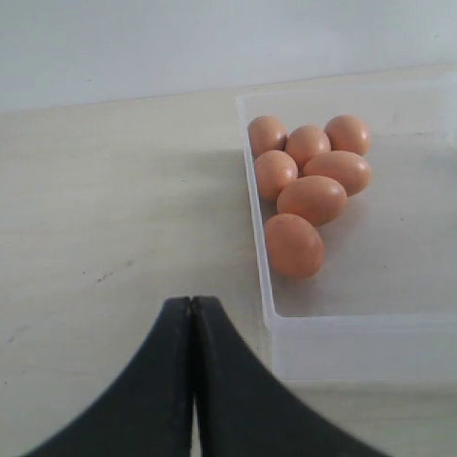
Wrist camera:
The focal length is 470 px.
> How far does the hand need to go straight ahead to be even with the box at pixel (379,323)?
approx. 0.101 m
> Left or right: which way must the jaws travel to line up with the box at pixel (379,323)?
right
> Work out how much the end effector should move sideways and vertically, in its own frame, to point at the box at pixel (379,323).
right by 0.096 m, down by 0.066 m
